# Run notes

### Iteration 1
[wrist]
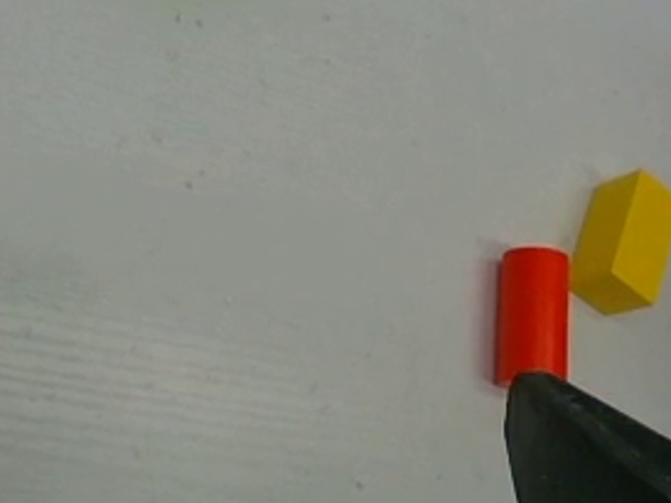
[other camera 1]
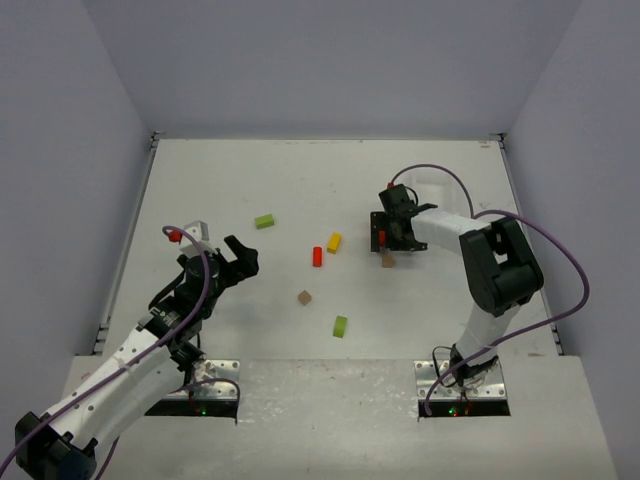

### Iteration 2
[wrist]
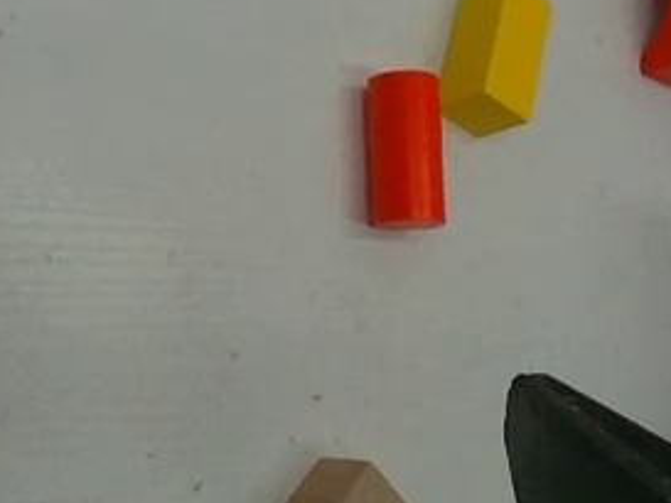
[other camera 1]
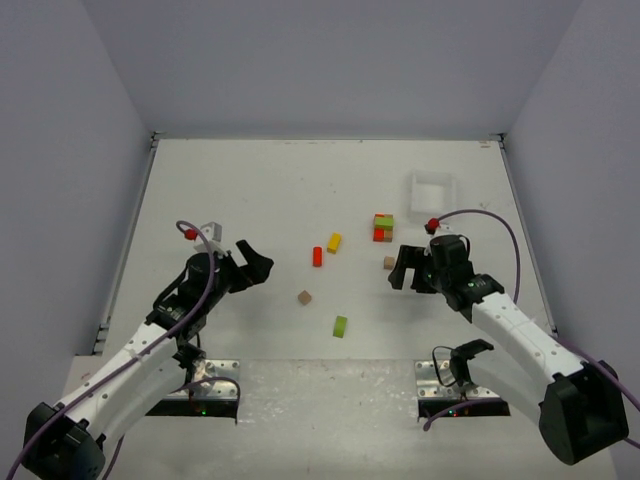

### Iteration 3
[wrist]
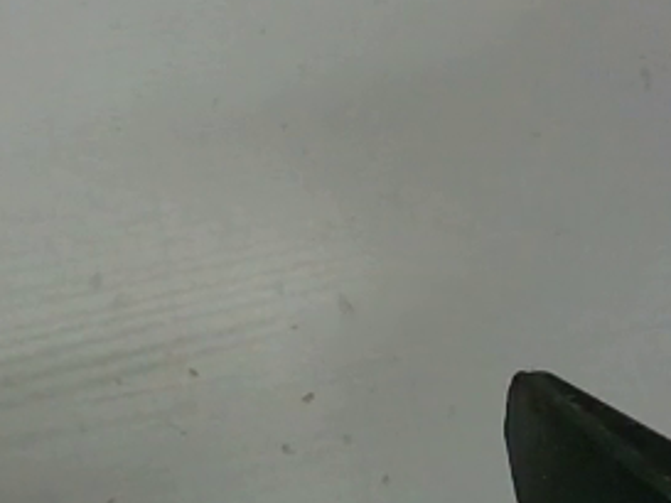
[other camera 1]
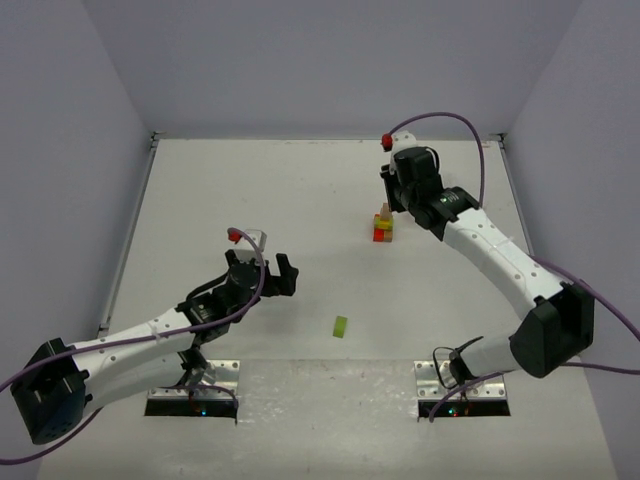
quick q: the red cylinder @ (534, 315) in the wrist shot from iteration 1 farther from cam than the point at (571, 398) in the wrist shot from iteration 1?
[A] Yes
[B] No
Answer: A
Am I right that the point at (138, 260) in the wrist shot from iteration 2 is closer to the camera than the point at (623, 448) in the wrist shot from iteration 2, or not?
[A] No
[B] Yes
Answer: A
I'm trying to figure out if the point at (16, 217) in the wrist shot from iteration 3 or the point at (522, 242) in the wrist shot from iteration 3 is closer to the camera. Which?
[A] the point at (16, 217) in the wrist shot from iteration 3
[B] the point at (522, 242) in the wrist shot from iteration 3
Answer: A
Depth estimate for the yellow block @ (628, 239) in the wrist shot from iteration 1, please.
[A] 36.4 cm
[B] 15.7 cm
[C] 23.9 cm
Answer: A
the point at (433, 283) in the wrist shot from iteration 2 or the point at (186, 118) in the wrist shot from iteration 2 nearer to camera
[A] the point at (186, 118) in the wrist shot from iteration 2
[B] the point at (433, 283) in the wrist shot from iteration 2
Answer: A
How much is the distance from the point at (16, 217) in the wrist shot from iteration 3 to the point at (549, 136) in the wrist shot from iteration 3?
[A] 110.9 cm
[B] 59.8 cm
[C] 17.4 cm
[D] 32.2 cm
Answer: C
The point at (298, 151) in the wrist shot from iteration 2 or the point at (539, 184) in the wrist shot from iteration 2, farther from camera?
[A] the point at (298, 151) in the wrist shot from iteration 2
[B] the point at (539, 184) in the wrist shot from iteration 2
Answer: B
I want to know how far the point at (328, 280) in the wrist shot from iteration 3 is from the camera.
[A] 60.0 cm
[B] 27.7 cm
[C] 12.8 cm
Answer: B
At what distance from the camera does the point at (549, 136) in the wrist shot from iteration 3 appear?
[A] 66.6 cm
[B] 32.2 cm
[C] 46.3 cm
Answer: B
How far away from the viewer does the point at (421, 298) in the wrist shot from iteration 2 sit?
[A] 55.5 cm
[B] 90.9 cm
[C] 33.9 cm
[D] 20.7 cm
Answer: C
